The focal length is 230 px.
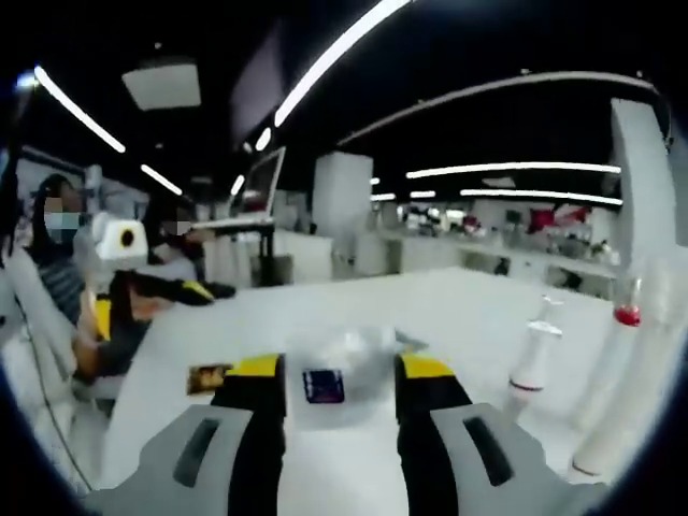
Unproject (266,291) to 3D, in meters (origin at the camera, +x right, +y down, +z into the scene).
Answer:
(-0.196, 0.089, 0.560)

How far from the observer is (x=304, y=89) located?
7.142ft

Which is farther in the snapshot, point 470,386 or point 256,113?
point 256,113

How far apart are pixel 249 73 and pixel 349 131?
3736mm

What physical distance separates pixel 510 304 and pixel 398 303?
1.048ft

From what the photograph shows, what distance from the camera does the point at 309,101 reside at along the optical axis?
116.85 inches

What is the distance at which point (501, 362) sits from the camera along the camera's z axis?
0.243 meters

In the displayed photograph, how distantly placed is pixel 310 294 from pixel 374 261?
3378 millimetres

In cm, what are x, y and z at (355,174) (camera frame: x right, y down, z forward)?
(26.9, -173.6, 457.9)

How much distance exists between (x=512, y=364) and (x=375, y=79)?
323.3 centimetres

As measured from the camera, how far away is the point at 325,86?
2.555 m

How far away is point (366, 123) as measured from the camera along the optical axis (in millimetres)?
3531

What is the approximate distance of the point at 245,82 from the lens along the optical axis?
683 mm

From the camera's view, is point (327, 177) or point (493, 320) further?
point (327, 177)

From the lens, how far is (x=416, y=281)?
0.739m

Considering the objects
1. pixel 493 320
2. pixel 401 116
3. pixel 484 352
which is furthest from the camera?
pixel 401 116

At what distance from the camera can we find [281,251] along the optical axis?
2.049m

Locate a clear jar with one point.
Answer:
(340, 368)
